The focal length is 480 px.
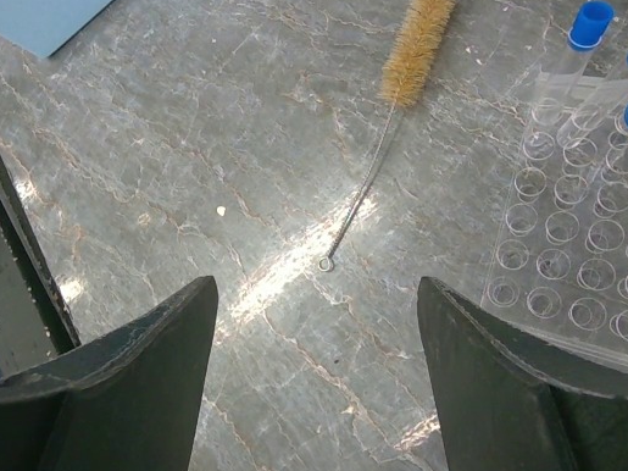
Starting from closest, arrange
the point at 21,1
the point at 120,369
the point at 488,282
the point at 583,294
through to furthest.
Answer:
1. the point at 120,369
2. the point at 583,294
3. the point at 488,282
4. the point at 21,1

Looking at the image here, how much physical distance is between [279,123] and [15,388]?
279mm

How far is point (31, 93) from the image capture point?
16.94 inches

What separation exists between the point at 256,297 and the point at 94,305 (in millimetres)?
137

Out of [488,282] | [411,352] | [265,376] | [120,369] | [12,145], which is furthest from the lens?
[12,145]

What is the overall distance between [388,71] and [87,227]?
25.9cm

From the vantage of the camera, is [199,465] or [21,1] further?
[21,1]

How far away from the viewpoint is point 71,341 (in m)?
0.369

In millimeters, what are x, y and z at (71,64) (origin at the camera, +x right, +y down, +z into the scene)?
(-214, -151, 417)

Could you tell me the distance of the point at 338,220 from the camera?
30.2 centimetres

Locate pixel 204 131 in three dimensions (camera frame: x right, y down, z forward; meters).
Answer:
(-0.081, -0.077, 0.352)

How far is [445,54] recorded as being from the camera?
29.5 cm

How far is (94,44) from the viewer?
411mm

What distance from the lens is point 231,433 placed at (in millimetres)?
304

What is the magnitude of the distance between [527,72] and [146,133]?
0.274m

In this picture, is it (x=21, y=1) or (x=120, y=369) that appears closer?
(x=120, y=369)

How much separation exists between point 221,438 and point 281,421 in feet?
0.143

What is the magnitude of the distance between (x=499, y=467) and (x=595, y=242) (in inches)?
6.84

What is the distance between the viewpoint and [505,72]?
0.279 meters

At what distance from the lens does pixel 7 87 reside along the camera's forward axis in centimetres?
44.4

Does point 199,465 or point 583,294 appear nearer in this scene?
point 583,294

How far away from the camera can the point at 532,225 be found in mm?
234

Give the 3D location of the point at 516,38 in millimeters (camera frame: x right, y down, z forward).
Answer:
(122, -118, 280)
